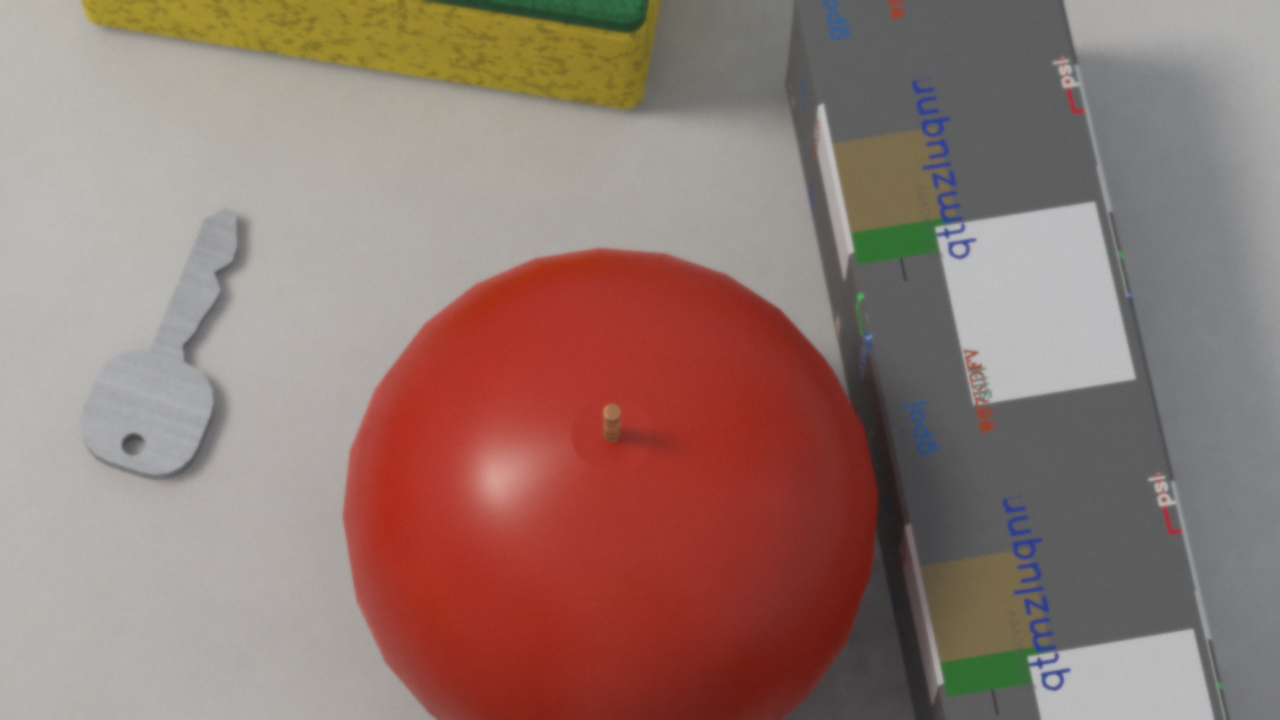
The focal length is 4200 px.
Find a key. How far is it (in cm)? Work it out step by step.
Position in the image: (161, 374)
Edge pixels: (124, 471), (231, 211)
Size in pixels = √((231 − 124)² + (471 − 211)²) = 281 px
Real size ≈ 4.9 cm
Depth = focal length × real size / size in pixels = 4200 × 4.9 / 281 = 73.2 cm
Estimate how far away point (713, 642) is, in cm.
62.6
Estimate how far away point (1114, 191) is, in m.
0.721
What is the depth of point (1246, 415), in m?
0.707
